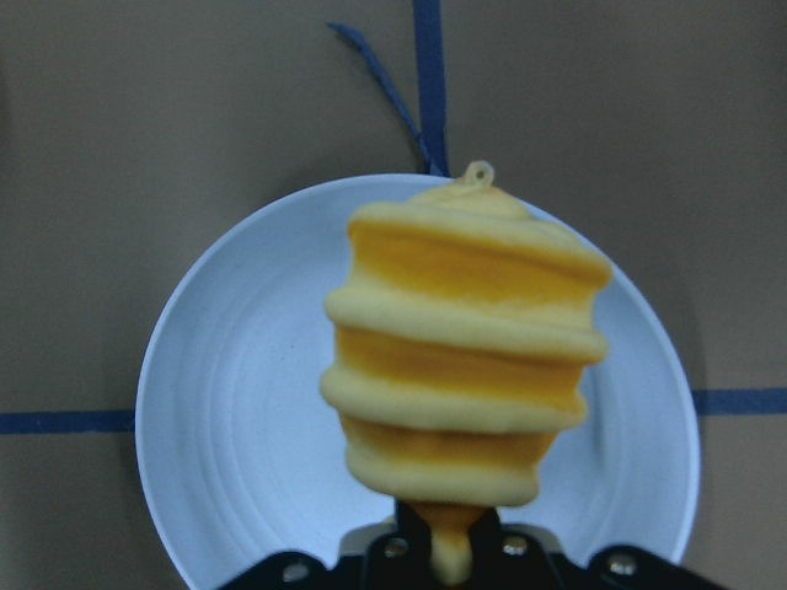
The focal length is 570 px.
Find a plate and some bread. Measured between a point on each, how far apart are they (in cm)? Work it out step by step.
Plate: pixel (235, 405), depth ≈ 23.1 cm
Bread: pixel (466, 358), depth ≈ 12.0 cm
Difference across the image ≈ 8.6 cm
Depth difference = 23.1 − 12.0 = 11.1 cm
Straight-line distance = √(difference across the image² + depth difference²) = √(8.6² + 11.1²) = 14.0 cm
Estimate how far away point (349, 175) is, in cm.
21.9
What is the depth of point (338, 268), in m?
0.218
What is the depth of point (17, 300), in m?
0.250
